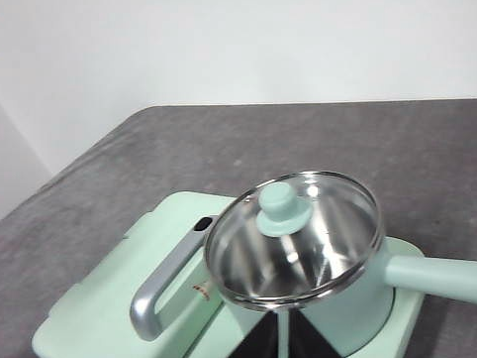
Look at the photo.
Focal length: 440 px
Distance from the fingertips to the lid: 24.5cm.
